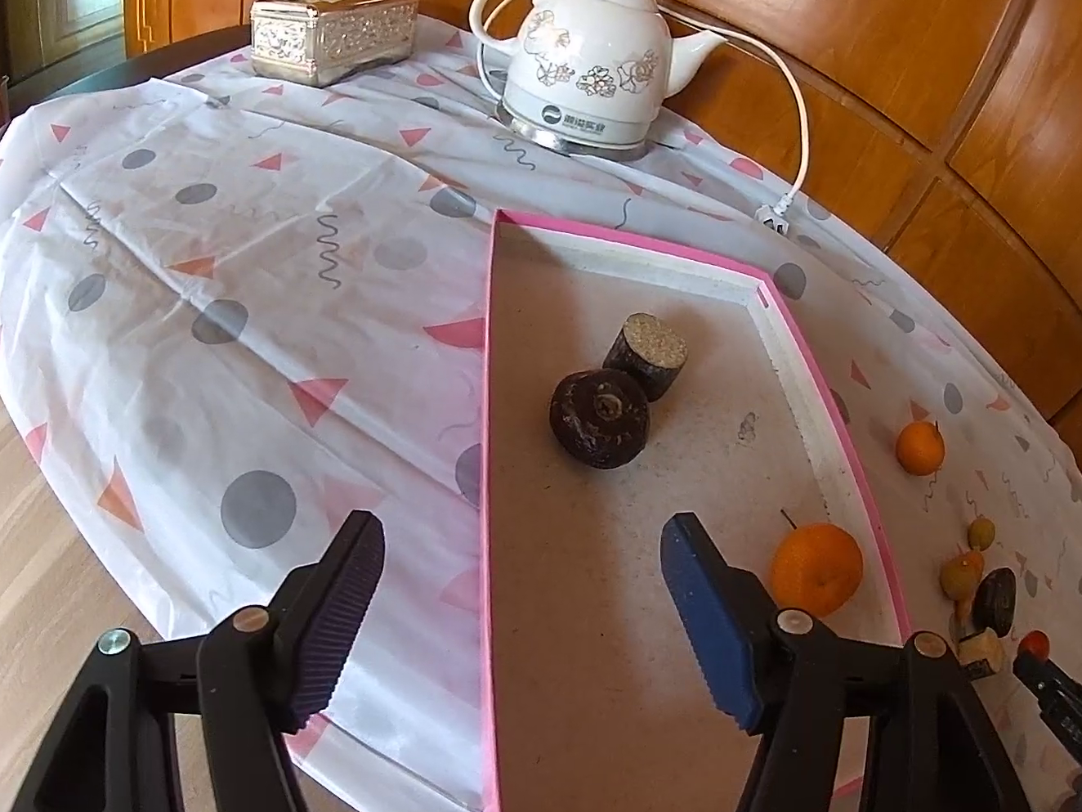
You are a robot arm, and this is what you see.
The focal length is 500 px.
If the robot grabbed at the view's centre and missed the silver tissue box at (x=313, y=34), which way should the next attempt move, right or left?
A) left
B) right
A) left
Which way, rightward or leftward in the camera's view, must the white electric kettle be slid to knock into the orange fruit at (x=817, y=566)?
A) rightward
B) leftward
A) rightward
If I poke the right side of the white electric kettle, as seen in the image, does it move closer to the orange fruit at (x=817, y=566)?
A) yes
B) no
B) no
Adding atmospheric haze in post, where far objects fade toward gray, which of the dark round fruit at (x=599, y=407) or the white electric kettle would keep more of its original color?
A) the white electric kettle
B) the dark round fruit
B) the dark round fruit
If the camera were focused on the orange fruit at (x=817, y=566), would switching to the white electric kettle mean focusing farther away?
A) yes
B) no
A) yes
